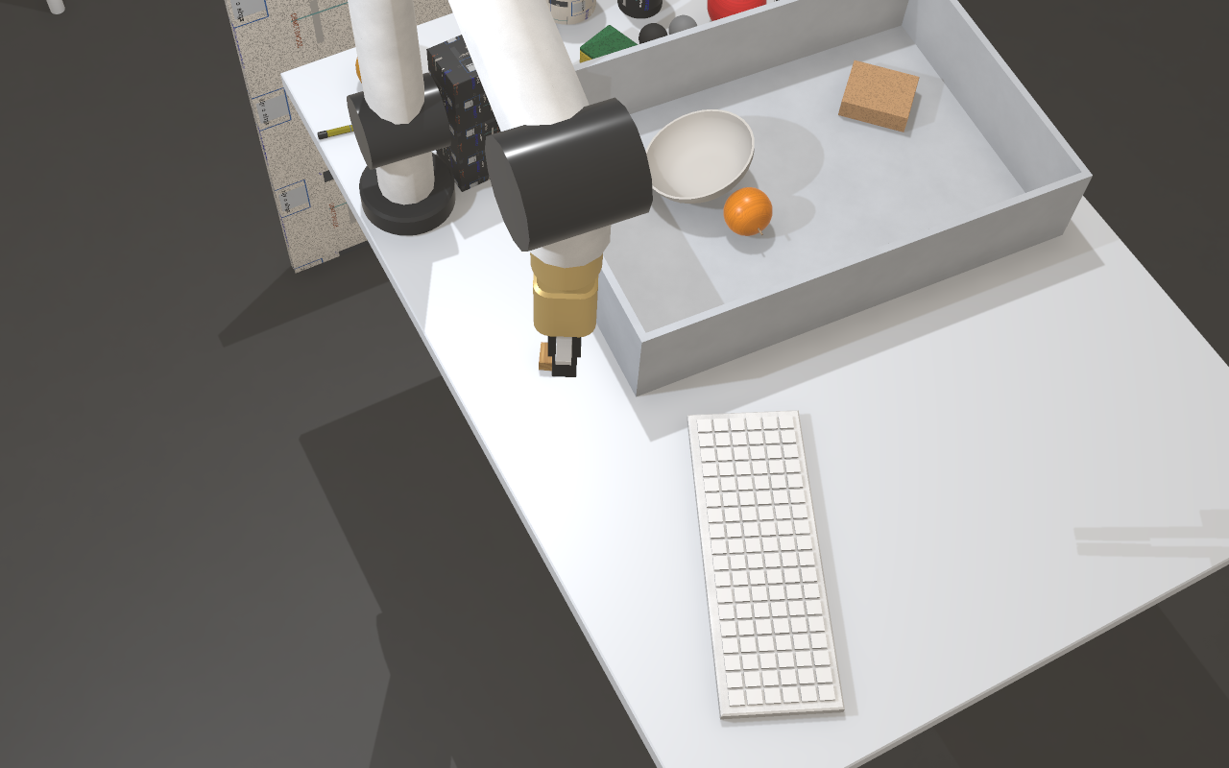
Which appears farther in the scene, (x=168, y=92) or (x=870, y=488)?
(x=168, y=92)

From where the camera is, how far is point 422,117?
1702 mm

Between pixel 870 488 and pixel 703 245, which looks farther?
pixel 703 245

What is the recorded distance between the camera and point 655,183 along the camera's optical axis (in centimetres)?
187.2

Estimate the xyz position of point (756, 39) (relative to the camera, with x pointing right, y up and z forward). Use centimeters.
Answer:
(18.5, 45.0, 193.6)

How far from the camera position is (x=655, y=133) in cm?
193.5

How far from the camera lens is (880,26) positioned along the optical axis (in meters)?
2.033

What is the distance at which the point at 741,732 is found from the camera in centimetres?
153.7

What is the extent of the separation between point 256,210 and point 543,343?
115.4 cm

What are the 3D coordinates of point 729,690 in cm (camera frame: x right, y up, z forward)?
(11.9, -31.9, 154.1)

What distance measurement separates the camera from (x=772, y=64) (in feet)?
6.551

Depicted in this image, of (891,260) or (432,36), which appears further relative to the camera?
(432,36)

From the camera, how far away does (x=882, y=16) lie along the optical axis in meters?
2.016

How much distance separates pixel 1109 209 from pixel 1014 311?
1098 mm

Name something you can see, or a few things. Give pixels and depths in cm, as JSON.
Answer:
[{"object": "box", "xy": [879, 96], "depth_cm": 194.6}, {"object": "bowl", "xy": [700, 156], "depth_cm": 190.5}]

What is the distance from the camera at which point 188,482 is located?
2427mm

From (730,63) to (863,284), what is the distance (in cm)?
39.2

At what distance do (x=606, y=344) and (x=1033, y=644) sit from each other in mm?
593
